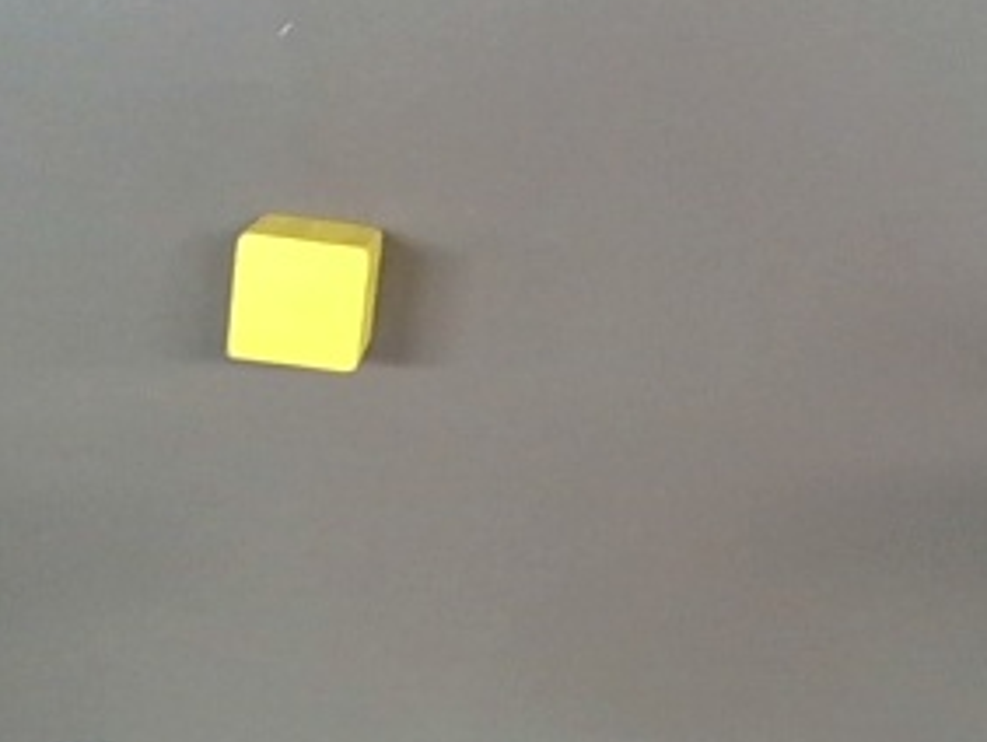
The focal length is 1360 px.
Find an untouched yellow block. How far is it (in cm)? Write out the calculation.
Pixel: (302, 309)
Edges: (295, 367), (312, 217)
Size in the image = sqrt((312 - 295)**2 + (367 - 217)**2) = 151 px
Real size ~ 5.9 cm
Depth = focal length * real size / size in the image = 1360 * 5.9 / 151 = 53.1 cm
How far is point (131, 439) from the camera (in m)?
0.578
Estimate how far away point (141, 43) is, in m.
0.541
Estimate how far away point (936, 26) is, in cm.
54.6
